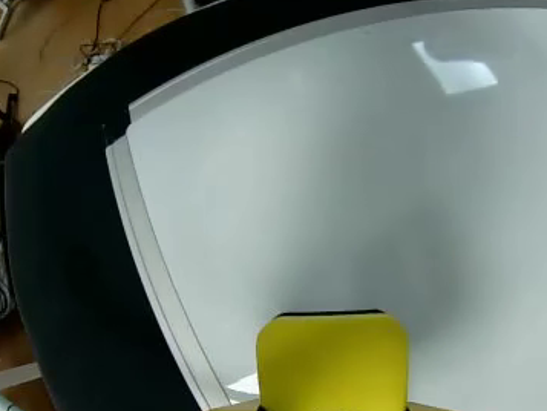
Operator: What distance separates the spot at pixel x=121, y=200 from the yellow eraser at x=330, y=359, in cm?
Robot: 15.5 cm
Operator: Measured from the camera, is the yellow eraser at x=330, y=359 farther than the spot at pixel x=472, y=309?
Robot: no
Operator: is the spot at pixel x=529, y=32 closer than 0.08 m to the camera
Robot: no
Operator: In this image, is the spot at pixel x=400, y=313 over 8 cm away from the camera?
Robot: yes
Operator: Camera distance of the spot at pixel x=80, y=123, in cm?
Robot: 20.8 cm
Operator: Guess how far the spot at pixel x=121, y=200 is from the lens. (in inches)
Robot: 7.2 in
